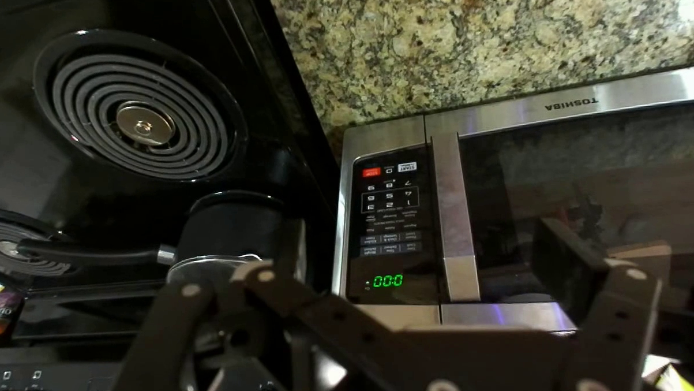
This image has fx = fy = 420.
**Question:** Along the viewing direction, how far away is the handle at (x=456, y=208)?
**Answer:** Looking through the camera, the handle at (x=456, y=208) is about 41 centimetres away.

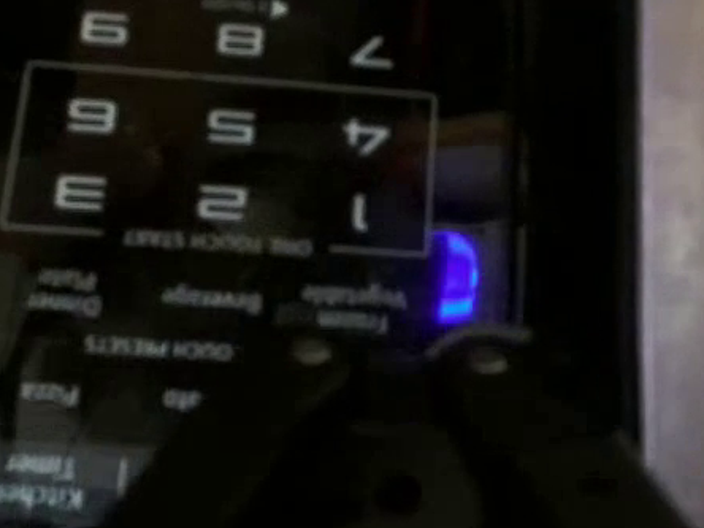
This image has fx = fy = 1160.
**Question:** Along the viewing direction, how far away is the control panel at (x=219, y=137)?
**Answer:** Looking through the camera, the control panel at (x=219, y=137) is about 17 centimetres away.

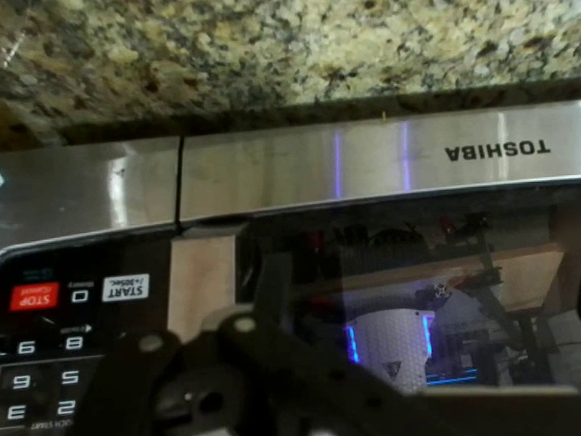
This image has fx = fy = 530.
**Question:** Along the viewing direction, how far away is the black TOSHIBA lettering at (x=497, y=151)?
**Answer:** Looking through the camera, the black TOSHIBA lettering at (x=497, y=151) is about 24 centimetres away.

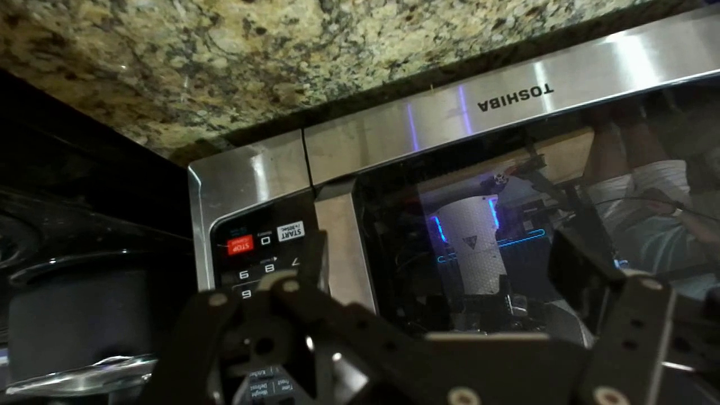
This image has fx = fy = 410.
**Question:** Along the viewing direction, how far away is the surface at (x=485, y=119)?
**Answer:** Looking through the camera, the surface at (x=485, y=119) is about 28 centimetres away.

